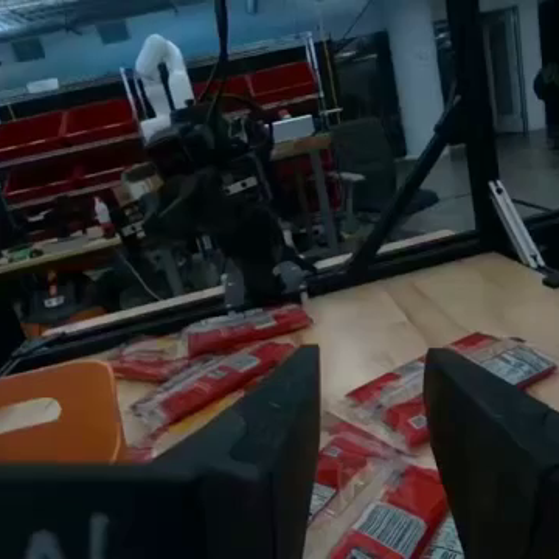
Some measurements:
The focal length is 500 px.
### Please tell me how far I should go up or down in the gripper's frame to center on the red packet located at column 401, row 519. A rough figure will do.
down by 19 cm

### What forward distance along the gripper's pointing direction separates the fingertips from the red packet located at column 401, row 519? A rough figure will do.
about 14 cm

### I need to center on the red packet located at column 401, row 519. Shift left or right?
right

